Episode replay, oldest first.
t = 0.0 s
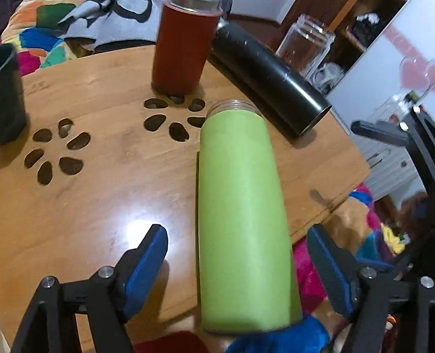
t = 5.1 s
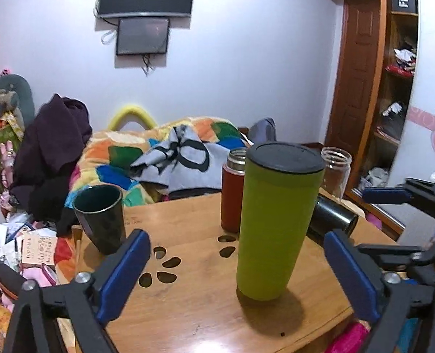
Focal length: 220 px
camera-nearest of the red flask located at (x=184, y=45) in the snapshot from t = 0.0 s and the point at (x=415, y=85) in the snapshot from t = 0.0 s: The red flask located at (x=184, y=45) in the snapshot from t = 0.0 s
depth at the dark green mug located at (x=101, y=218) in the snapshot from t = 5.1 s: 9.8 inches
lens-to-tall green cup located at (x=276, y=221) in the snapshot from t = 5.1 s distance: 6.6 inches
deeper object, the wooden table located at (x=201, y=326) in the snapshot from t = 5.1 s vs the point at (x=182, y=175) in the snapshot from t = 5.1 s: The point at (x=182, y=175) in the snapshot from t = 5.1 s
